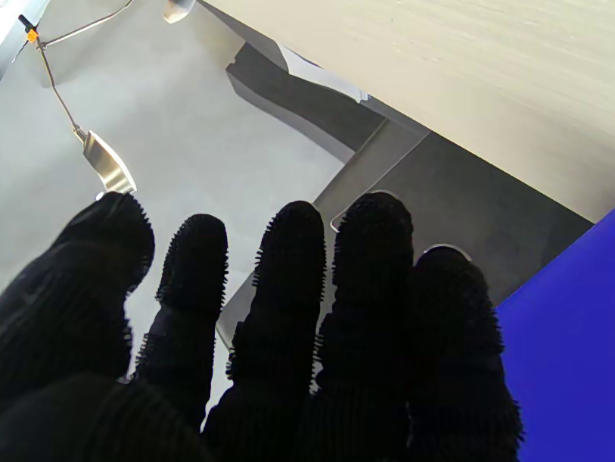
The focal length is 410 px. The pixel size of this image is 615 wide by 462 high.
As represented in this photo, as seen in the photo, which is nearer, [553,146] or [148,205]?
[553,146]

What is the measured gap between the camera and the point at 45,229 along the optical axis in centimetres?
80.8

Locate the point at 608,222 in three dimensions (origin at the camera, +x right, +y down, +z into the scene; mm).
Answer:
(186, -6, 296)

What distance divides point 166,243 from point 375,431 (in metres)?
0.62

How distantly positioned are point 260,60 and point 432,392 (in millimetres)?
776

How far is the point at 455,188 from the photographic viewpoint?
53.1 centimetres

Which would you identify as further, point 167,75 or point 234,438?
point 167,75

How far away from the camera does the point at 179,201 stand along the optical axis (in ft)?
2.26

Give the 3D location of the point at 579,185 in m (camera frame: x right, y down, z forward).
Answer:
(0.200, -0.034, 0.348)

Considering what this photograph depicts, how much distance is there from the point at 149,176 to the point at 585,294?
0.69 metres

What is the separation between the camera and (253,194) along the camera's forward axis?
63.8 centimetres

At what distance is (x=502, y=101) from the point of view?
1.051 ft

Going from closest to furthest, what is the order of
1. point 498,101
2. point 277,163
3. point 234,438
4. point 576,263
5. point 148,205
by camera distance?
point 234,438 → point 576,263 → point 498,101 → point 277,163 → point 148,205

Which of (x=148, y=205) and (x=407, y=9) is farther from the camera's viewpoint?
(x=148, y=205)

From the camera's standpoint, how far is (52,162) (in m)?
0.85

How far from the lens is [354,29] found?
383mm

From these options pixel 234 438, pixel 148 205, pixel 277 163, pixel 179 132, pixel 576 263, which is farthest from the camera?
pixel 179 132

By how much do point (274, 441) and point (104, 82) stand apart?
900mm

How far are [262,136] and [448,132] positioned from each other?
0.33m

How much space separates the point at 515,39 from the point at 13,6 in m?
5.89

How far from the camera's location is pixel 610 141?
27.4cm

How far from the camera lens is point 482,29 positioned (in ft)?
0.86

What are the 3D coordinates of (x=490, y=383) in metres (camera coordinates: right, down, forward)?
(0.036, 0.031, 0.091)
